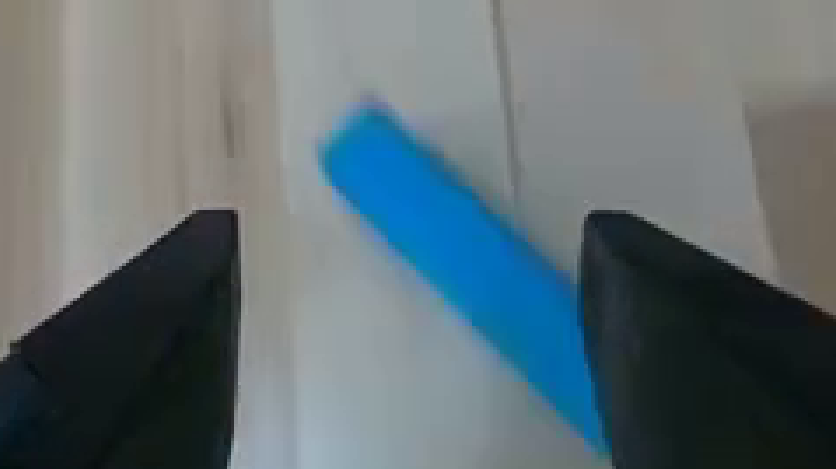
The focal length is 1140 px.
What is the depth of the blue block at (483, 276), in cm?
19.2
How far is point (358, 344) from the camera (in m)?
0.21
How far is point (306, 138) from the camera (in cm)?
22.1
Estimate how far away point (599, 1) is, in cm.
22.1
